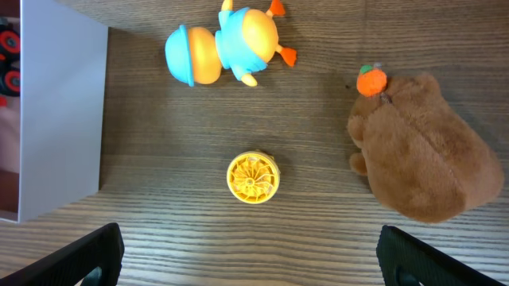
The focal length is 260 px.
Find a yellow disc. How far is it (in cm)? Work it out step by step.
Position in the image: (253, 170)
Edge pixels: (227, 177), (279, 177)
Apparent span = 279 - 227 = 52 px
True span: about 5.1 cm
Depth = focal length * true span / apparent span = 260 * 5.1 / 52 = 25.5 cm
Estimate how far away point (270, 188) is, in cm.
24.7
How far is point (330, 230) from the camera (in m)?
0.266
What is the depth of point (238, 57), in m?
0.225
